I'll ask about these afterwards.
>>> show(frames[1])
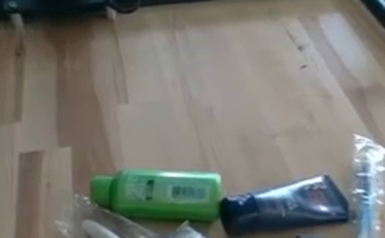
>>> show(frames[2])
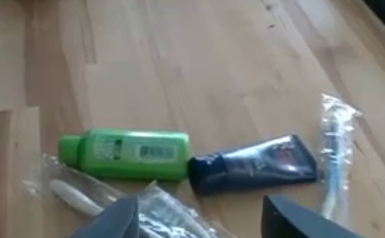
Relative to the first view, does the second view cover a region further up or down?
Down
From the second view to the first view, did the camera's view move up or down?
Up
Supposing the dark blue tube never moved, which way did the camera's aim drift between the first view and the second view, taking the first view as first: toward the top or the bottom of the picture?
The bottom
